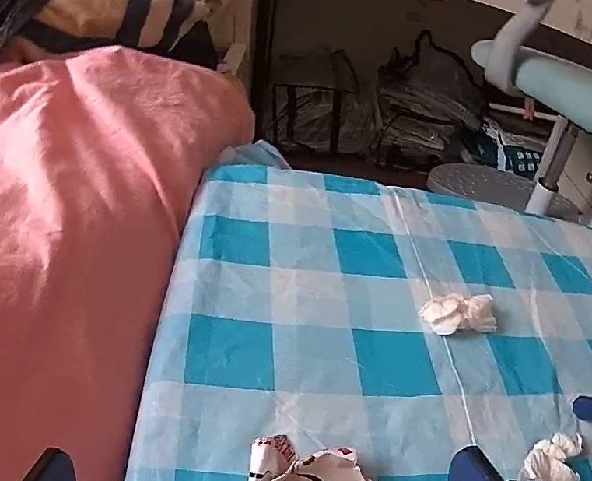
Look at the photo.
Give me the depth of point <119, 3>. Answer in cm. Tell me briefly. About 54.7cm.
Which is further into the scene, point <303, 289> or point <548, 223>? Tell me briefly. I think point <548, 223>.
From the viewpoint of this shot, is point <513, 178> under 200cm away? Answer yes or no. yes
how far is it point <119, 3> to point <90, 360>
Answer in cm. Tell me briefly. It's about 49.5cm.
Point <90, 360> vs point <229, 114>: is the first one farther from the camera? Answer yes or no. no
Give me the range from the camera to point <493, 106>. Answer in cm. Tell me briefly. Estimated at 147.2cm.
